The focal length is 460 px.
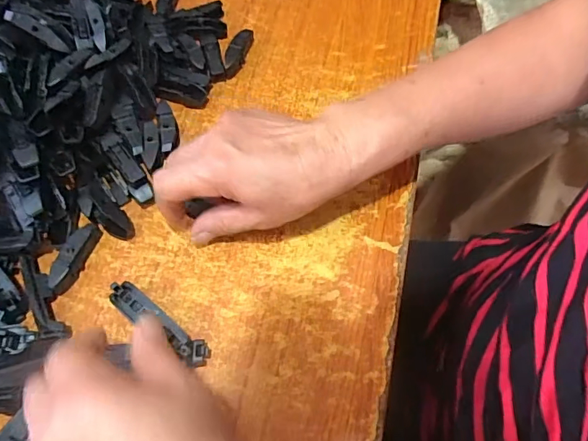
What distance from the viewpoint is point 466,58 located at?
314 mm

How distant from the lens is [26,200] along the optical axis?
1.081 feet

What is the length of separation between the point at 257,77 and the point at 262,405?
0.920ft

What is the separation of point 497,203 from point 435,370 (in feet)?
1.08

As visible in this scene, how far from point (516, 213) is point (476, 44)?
36.7cm

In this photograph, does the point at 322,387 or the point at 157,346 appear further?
the point at 322,387

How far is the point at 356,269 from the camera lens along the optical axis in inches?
13.13

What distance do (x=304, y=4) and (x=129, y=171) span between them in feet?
0.84

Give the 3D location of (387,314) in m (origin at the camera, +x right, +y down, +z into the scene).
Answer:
(0.065, 0.065, 0.318)

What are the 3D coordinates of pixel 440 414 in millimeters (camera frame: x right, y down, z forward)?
(112, 148, 352)

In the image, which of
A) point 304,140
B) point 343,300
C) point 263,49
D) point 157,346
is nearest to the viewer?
point 157,346

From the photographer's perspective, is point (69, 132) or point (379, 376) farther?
point (69, 132)

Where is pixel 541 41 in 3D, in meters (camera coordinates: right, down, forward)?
(0.167, -0.121, 0.310)

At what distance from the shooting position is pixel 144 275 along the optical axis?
33.4 centimetres

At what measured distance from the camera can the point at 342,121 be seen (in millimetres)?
300

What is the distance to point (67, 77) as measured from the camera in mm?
378

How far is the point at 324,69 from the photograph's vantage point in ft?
1.40

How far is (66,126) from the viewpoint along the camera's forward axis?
1.163ft

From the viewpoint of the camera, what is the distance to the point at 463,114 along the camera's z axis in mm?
300

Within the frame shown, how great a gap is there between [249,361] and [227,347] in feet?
0.06

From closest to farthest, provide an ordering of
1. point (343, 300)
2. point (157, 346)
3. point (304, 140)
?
point (157, 346) → point (304, 140) → point (343, 300)

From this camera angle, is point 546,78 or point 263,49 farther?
point 263,49

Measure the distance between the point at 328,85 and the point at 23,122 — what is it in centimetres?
25.2
